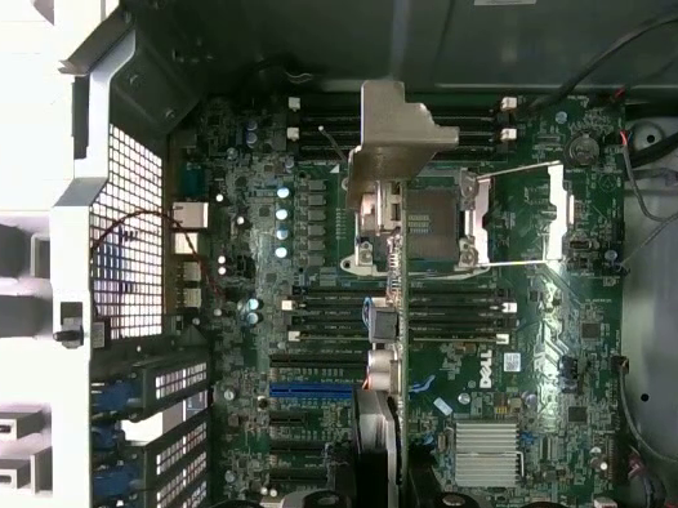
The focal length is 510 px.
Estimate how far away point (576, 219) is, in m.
0.347
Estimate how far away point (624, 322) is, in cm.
36.0
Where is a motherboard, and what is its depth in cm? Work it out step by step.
Location: (508, 283)
Edge pixels: (177, 304), (620, 304)
Size in pixels = 620 - 177 = 443 px
Real size: about 30.4 cm
Depth = focal length * real size / size in pixels = 510 * 30.4 / 443 = 35.0 cm
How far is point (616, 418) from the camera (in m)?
0.348
